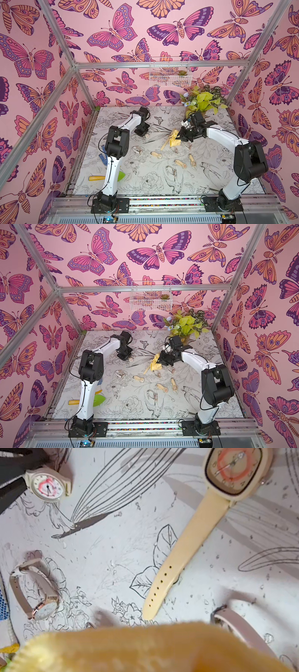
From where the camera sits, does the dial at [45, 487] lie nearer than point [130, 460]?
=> no
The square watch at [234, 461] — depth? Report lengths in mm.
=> 162 mm
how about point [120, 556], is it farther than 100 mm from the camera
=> yes
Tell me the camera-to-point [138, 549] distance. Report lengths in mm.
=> 229 mm
